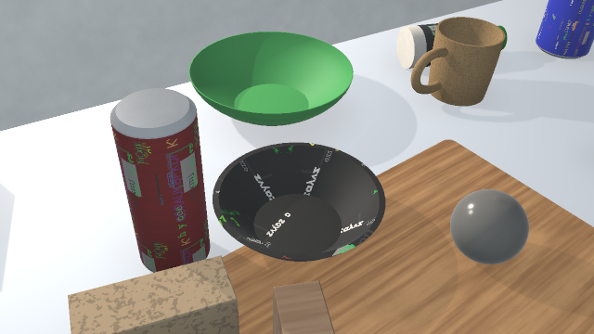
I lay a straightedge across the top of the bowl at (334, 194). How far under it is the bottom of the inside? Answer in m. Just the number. 0.032
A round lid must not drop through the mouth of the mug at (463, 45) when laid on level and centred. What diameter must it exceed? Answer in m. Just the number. 0.066
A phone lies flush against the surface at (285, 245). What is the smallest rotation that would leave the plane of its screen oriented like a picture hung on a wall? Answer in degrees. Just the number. 90
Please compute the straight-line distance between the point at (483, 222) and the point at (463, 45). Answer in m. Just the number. 0.234
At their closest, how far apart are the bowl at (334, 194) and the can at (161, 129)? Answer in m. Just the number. 0.005
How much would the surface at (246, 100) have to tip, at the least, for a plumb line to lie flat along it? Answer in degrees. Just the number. 90
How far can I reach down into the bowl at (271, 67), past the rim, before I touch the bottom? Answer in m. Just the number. 0.043
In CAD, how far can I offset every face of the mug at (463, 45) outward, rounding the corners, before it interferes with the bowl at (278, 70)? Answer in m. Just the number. 0.061
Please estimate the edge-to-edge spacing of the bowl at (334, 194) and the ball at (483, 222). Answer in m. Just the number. 0.051
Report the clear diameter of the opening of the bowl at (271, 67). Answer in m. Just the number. 0.165
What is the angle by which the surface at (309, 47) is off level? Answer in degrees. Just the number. 58
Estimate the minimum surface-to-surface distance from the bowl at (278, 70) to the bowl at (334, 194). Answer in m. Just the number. 0.038
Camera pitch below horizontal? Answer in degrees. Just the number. 39
